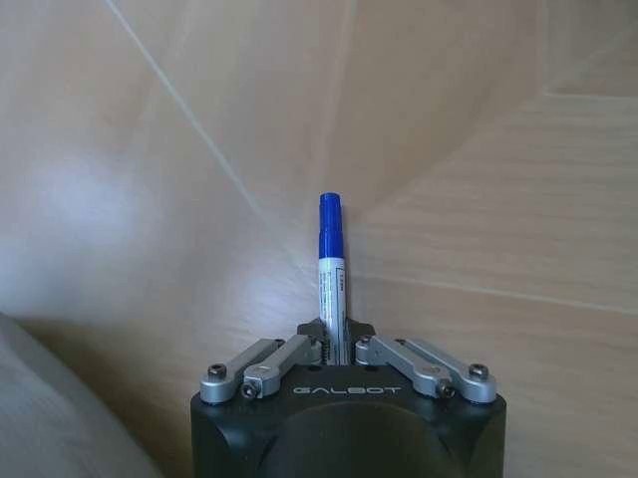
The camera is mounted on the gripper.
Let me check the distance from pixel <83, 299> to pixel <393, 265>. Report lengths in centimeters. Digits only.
20.5
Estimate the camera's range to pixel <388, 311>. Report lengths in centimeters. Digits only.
22.5
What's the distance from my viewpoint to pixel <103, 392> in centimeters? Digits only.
25.1
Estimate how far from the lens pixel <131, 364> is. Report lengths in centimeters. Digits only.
24.5
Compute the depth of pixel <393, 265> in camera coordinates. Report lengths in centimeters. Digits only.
23.2
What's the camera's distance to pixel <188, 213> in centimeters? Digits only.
26.7
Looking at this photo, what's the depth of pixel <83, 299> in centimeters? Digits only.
26.0
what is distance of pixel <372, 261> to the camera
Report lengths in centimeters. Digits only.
23.5
